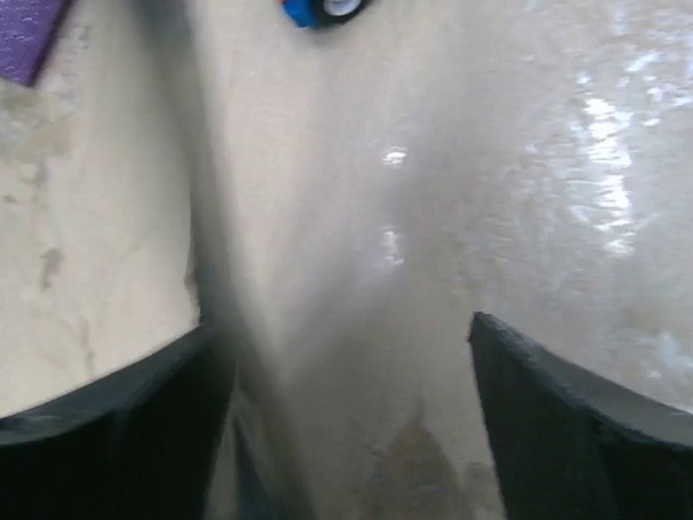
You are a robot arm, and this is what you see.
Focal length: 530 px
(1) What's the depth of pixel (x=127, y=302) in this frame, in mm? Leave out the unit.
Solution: 252
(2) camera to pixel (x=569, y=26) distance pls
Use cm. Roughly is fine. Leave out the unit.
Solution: 19
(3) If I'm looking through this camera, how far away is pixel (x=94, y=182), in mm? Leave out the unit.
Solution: 279
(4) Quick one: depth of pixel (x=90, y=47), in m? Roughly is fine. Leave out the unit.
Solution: 0.30
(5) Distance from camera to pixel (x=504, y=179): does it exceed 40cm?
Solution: No.
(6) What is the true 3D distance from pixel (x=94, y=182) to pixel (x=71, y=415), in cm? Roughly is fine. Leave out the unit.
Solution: 23
